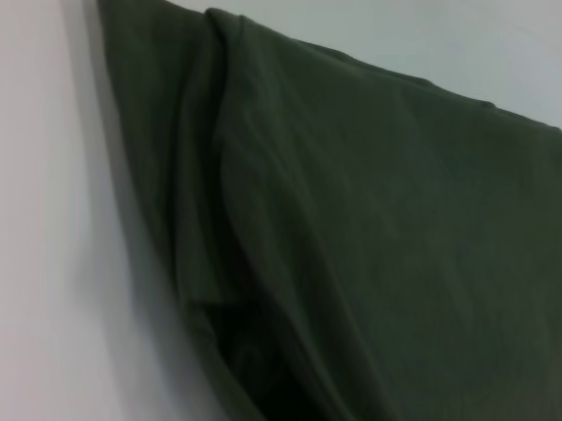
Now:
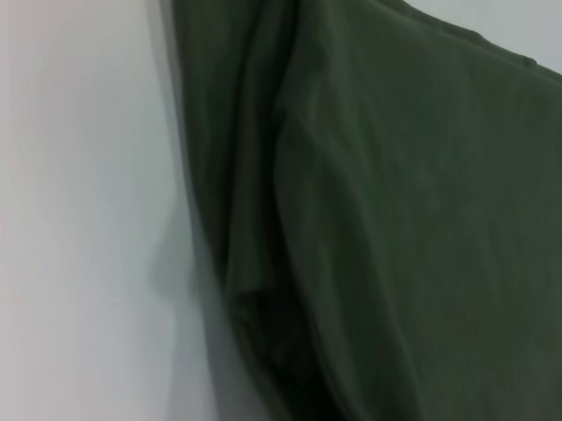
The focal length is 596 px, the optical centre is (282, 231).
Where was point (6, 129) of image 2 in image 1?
out of view
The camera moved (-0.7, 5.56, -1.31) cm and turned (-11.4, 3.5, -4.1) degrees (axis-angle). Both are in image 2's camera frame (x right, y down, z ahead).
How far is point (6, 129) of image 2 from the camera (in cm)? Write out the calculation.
Same point in image 1: out of view, so can't triangulate
Estimated depth: about 16.7 cm
